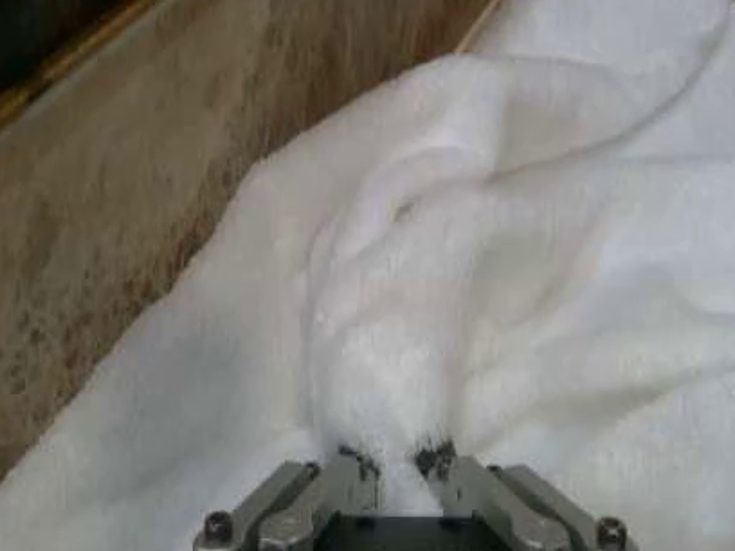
[request] How far off is the spot at 499,11 from whoever took this picture?
[reply] About 0.349 metres
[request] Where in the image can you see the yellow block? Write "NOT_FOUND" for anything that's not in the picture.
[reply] NOT_FOUND
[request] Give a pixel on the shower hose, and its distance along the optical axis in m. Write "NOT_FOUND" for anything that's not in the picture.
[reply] NOT_FOUND
[request] the towel at 591,269 further from lens than the spot at 388,406
Yes or no? Write "NOT_FOUND" for anything that's not in the picture.
[reply] Yes
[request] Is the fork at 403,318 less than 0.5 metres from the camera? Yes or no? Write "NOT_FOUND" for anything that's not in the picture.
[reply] NOT_FOUND
